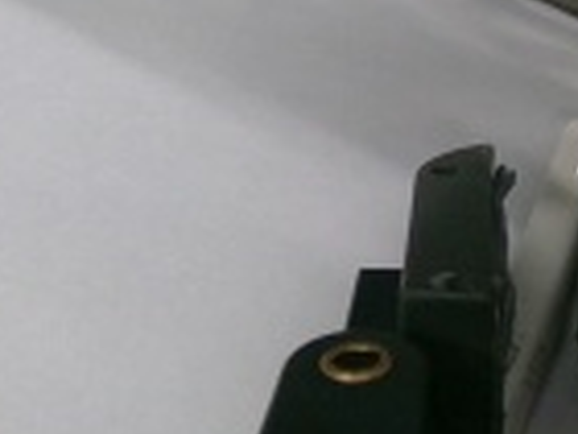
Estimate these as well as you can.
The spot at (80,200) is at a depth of 12.7 centimeters.
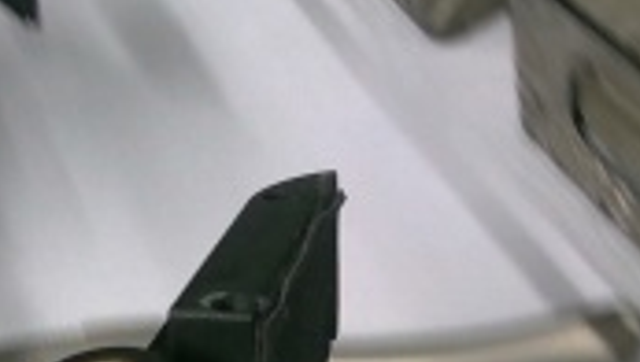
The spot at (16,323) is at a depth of 26.6 centimeters.
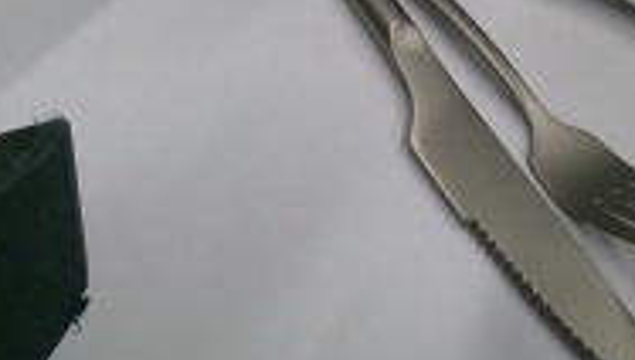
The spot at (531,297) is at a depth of 16.1 centimeters.
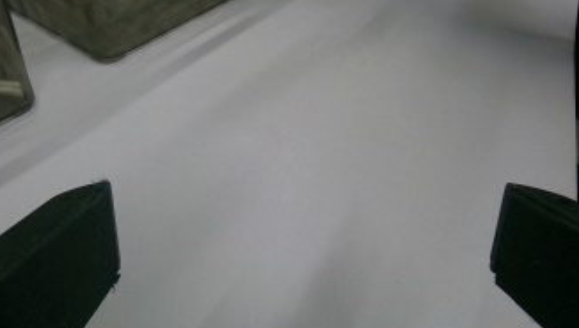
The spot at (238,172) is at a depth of 18.5 centimeters.
